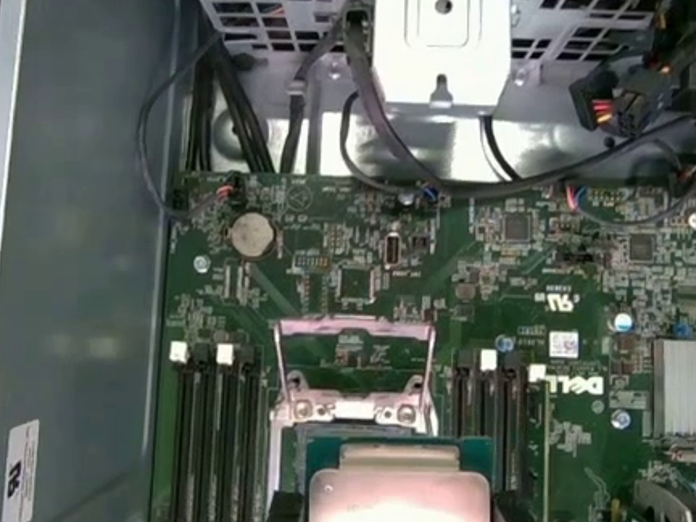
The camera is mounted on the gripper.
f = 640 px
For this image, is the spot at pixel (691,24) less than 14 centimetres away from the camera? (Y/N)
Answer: N
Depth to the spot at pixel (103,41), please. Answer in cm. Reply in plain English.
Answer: The spot at pixel (103,41) sits about 21.9 centimetres away.
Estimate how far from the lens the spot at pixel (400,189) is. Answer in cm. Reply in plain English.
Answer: About 29.7 centimetres from the camera.
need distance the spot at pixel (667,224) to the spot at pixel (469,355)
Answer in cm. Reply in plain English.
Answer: Around 11.4 centimetres.
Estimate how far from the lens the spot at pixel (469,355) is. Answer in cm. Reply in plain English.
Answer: Approximately 27.5 centimetres.
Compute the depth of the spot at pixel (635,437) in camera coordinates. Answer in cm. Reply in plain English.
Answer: 28.6 centimetres.
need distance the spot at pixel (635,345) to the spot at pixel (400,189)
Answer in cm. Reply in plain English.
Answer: About 13.0 centimetres, straight-line.
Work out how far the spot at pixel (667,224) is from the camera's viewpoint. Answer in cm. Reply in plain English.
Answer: Roughly 29.3 centimetres.
